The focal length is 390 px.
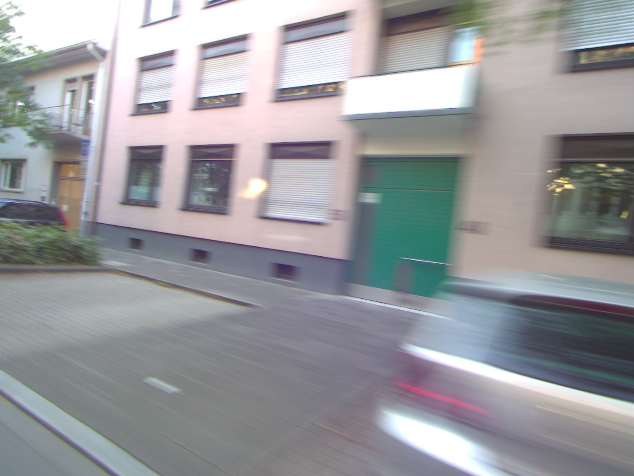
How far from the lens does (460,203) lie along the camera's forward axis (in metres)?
8.08

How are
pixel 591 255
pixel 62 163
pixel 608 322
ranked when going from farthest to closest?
pixel 62 163 → pixel 591 255 → pixel 608 322

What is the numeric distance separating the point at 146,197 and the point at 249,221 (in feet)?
16.7

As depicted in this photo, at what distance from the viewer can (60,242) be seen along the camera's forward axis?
948 cm

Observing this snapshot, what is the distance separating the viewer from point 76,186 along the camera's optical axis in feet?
53.6

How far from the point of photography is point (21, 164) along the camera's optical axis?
64.9 ft

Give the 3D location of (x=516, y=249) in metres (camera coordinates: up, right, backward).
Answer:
(-0.20, 3.70, -7.19)

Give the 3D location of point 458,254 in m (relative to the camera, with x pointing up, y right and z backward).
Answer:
(-0.32, 2.81, -7.70)

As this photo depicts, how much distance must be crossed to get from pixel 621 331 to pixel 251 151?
10.0 meters

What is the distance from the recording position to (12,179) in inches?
759

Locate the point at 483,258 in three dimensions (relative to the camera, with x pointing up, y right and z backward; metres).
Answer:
(-0.37, 3.20, -7.47)

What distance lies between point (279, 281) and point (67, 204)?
11.7 meters

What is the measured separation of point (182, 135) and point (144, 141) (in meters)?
1.88

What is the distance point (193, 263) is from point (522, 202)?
892 centimetres

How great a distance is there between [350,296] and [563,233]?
178 inches

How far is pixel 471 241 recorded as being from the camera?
25.0 feet

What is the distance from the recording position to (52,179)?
1697 centimetres

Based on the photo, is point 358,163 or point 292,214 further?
point 292,214

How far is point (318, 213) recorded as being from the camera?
971 centimetres

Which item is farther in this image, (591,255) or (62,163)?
(62,163)

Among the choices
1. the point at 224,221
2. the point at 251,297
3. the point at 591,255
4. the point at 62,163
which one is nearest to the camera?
the point at 591,255

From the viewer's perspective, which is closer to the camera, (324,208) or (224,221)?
(324,208)

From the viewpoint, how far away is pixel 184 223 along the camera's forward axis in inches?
475
